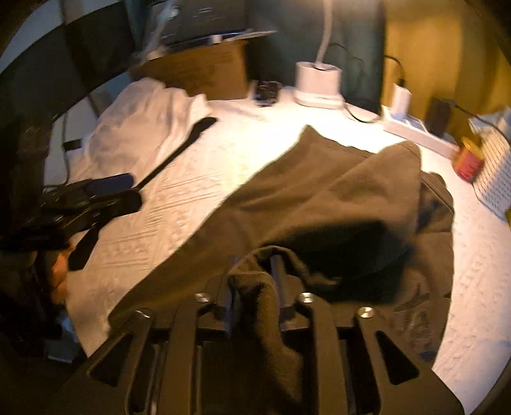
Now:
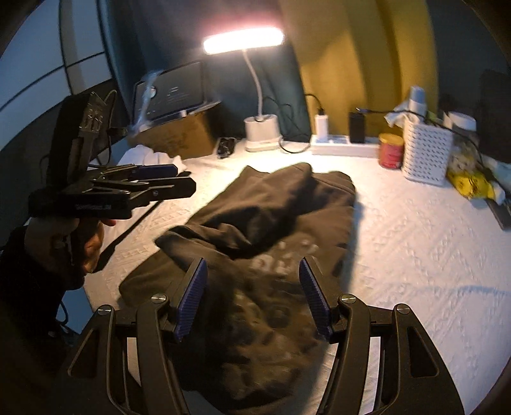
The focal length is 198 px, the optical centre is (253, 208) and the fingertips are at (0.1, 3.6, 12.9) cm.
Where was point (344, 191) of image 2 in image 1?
[448, 207]
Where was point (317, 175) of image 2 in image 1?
[425, 175]
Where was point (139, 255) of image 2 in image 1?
[134, 256]
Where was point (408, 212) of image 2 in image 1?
[482, 245]
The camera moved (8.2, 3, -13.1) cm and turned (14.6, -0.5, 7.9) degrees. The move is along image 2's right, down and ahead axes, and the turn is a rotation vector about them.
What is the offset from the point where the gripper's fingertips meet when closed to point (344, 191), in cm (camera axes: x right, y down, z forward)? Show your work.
Same point in image 1: (448, 207)
Lens distortion: too large to triangulate
Depth ~ 26.2 cm
Right of the camera ~ 13.1 cm
Down from the camera ~ -2.6 cm
Offset = (right, down, depth) - fingertips = (13.1, -2.6, 26.2) - (0.1, 3.6, 12.9) = (13.0, -6.2, 13.3) cm
Would the fingertips close on that exact spot? no
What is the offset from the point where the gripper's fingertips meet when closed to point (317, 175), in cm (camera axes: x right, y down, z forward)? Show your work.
Same point in image 1: (425, 175)
Lens distortion: too large to triangulate
Depth ~ 29.5 cm
Right of the camera ~ 10.0 cm
Down from the camera ~ -5.3 cm
Offset = (right, down, depth) - fingertips = (10.0, -5.3, 29.5) - (0.1, 3.6, 12.9) = (9.9, -8.9, 16.6) cm
Would the fingertips close on that exact spot? no
